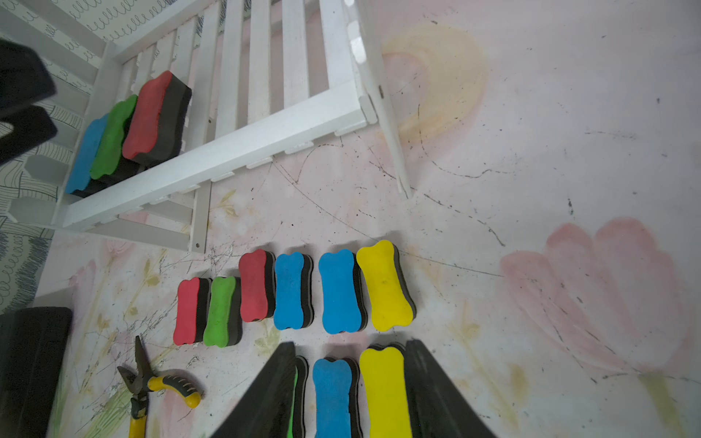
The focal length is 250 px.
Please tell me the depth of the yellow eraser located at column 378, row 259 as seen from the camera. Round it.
23 cm
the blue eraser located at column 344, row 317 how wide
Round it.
4 cm
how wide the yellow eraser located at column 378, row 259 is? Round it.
3 cm
